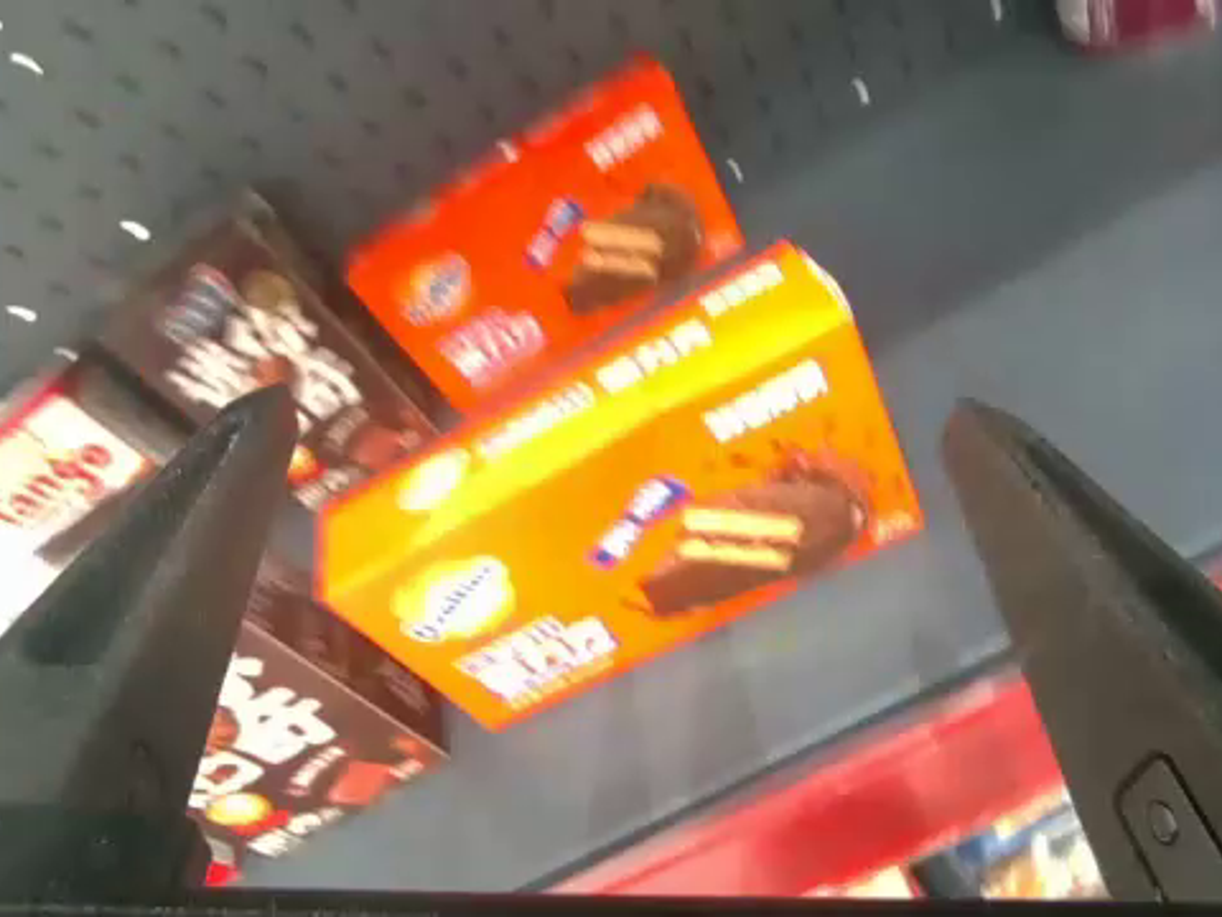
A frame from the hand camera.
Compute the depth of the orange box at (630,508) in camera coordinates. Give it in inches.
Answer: I'd estimate 9.9 in.
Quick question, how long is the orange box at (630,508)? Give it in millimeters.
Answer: Maybe 170 mm.
